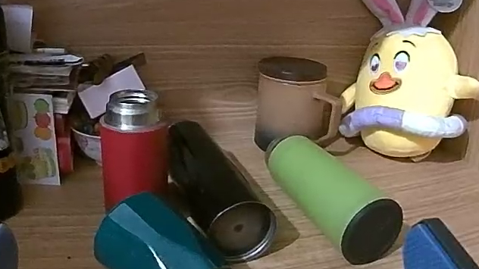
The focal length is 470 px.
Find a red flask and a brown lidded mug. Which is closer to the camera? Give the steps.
Red flask: pixel (134, 147), depth ≈ 38.9 cm
Brown lidded mug: pixel (292, 101), depth ≈ 56.9 cm
Depths: 38.9 < 56.9
Answer: red flask
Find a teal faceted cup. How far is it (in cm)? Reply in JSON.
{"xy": [159, 253], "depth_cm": 30.8}
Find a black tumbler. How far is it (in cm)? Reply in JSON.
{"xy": [220, 196], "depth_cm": 38.8}
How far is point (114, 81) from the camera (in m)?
0.528
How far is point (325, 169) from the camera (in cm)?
43.4
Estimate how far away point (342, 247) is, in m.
0.369
